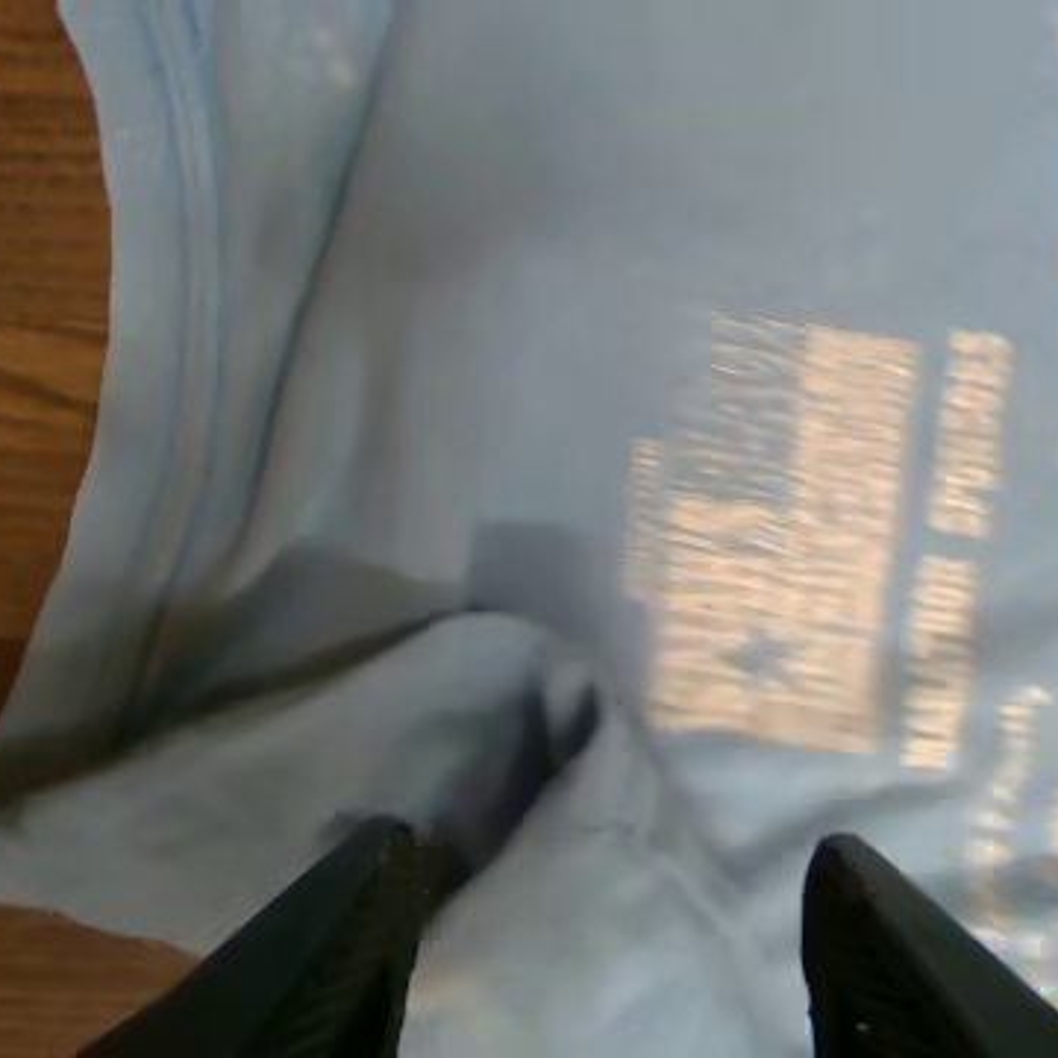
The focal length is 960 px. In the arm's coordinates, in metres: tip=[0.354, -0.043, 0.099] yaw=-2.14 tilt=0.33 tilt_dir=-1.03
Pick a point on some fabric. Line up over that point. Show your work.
Fabric: at (830, 421)
Spot straight below the gripper: (539, 610)
Offset right in the image: about 0.061 m
Offset up in the image: about 0.039 m
Image right, in the arm's axes = (cos(yaw), sin(yaw)) = (cos(-2.14), sin(-2.14)) = (-0.539, -0.842)
Image up, in the arm's axes = (-sin(yaw), cos(yaw)) = (0.842, -0.539)
Move = offset right * image right + offset up * image up = 0.061 * (-0.539, -0.842) + 0.039 * (0.842, -0.539) = (0.000, -0.072) m
New position = tip + move = (0.354, -0.043) + (0.000, -0.072) = (0.354, -0.115) m
Distance to move = sqrt(0.000^2 + (-0.072)^2) = 0.072 m
Lined up already (within 0.02 m)? 0.072 >= 0.02, so no
